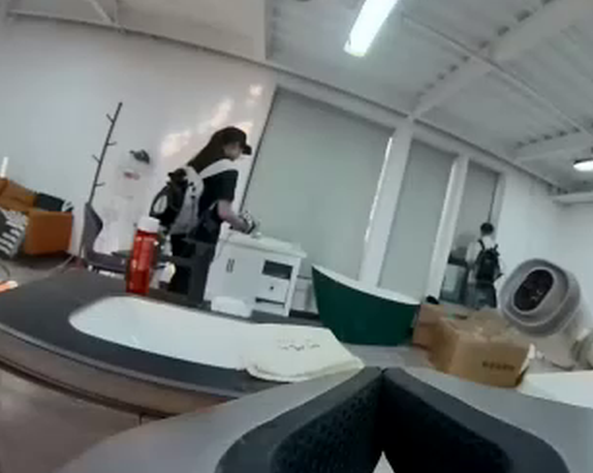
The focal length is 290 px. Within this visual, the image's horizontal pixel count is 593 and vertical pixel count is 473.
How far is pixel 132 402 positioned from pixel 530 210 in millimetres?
5147

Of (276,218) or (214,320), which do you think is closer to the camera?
(214,320)

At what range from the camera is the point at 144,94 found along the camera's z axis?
3189 millimetres

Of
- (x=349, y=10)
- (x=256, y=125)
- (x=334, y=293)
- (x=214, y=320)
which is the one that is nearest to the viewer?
(x=214, y=320)

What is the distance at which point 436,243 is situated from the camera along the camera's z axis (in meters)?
3.71

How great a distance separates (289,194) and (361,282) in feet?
4.56

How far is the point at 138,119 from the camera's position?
319.9cm

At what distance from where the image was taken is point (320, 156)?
3.57 m

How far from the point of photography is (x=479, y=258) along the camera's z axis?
3423 millimetres

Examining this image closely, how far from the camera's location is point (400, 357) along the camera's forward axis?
2.67m

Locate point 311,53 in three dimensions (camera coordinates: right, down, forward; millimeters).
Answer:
(76, -2058, 3019)

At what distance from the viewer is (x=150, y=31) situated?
118.00 inches

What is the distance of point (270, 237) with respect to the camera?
3536mm

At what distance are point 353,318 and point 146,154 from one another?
2831 millimetres

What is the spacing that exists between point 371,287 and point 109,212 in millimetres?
3032

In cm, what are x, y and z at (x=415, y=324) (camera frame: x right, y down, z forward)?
(127.6, 99.9, 299.1)

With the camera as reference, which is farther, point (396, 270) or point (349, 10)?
point (396, 270)

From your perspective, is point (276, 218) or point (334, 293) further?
point (276, 218)

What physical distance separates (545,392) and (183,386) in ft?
4.86

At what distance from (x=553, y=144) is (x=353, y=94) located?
2.67 meters

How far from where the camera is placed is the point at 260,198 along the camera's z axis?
350.8cm

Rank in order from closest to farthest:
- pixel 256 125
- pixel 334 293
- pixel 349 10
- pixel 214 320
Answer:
pixel 214 320 < pixel 349 10 < pixel 334 293 < pixel 256 125

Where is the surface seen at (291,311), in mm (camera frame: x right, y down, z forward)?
(-73, 866, 3434)
